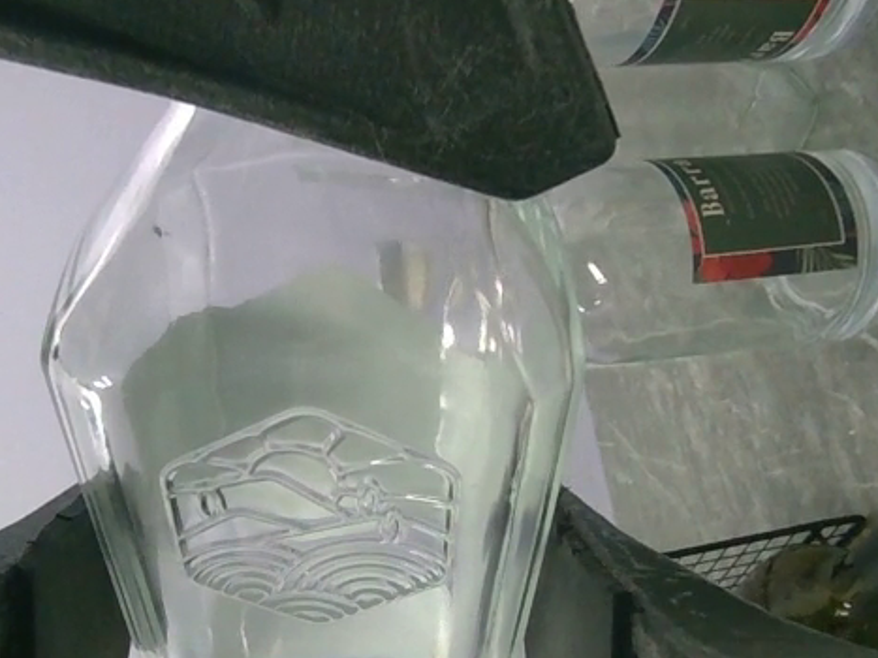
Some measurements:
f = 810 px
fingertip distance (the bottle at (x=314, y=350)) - 5.8 centimetres
